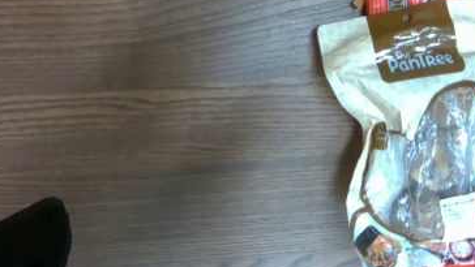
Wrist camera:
<question>how far till the fingertips are even with the packet at <410, 59>
[A] 25.5 centimeters [B] 17.2 centimeters</question>
<answer>A</answer>
<question>how far left or right do the fingers have to go to be in line with the packet at <410, 59>
[A] left: 10.4 centimeters [B] right: 10.4 centimeters</question>
<answer>B</answer>
